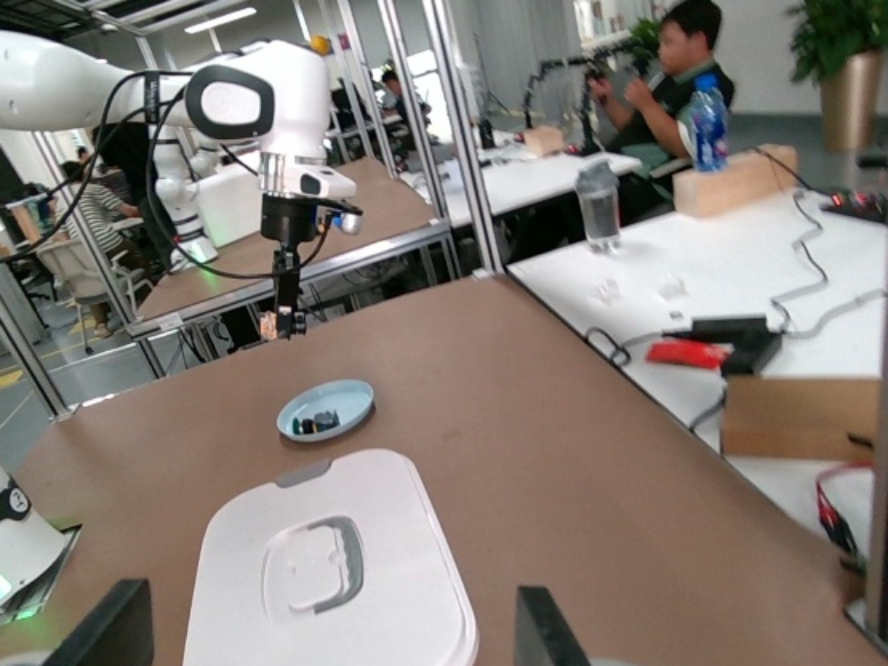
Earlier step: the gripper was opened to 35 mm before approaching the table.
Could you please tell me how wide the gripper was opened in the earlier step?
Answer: The gripper was opened to 35 mm.
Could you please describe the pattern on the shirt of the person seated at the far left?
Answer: Light and dark stripes
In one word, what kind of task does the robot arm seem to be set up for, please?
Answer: Manipulation
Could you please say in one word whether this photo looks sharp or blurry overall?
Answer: Blurry
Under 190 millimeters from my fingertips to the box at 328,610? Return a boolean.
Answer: False
